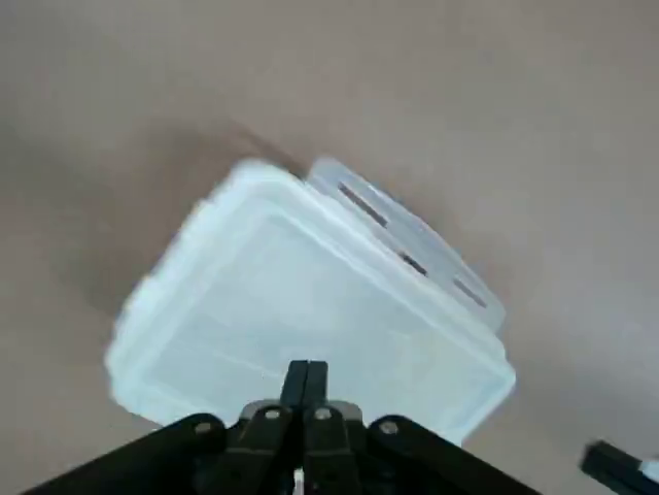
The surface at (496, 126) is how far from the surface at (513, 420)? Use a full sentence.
The surface at (496, 126) lies at a distance from the surface at (513, 420) of about 0.346 m.
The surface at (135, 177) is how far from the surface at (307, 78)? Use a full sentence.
The surface at (135, 177) lies at a distance from the surface at (307, 78) of about 0.145 m.
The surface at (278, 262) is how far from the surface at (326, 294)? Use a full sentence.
The surface at (278, 262) lies at a distance from the surface at (326, 294) of about 0.056 m.
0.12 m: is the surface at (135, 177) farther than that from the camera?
yes
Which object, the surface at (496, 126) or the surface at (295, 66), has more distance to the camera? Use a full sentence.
In terms of distance to the camera, between the surface at (496, 126) and the surface at (295, 66) the larger belongs to the surface at (496, 126).
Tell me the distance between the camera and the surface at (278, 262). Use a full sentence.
The distance between the lens and the surface at (278, 262) is 0.304 m.
